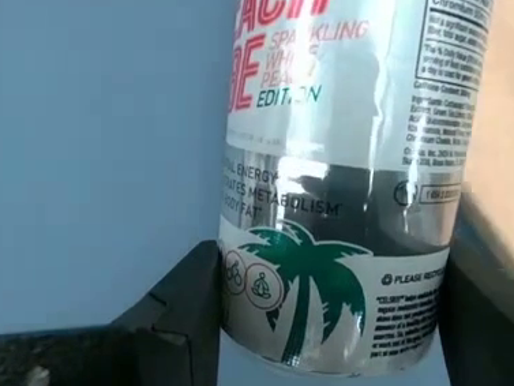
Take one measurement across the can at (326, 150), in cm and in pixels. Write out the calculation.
True size ≈ 4.8 cm
Edges: (225, 142), (463, 162)
Apparent size = √((463 − 225)² + (162 − 142)²) = 239 px
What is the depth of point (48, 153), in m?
0.220
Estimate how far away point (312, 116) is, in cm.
7.8
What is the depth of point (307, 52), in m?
0.077
